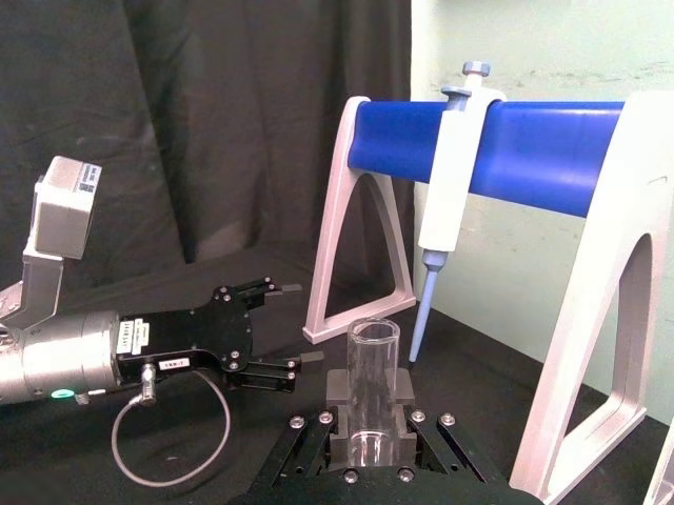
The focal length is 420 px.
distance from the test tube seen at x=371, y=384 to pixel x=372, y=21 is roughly 77.0 centimeters
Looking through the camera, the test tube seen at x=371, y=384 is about 14.1 centimeters away.
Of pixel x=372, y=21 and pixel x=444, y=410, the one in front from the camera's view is pixel x=444, y=410.
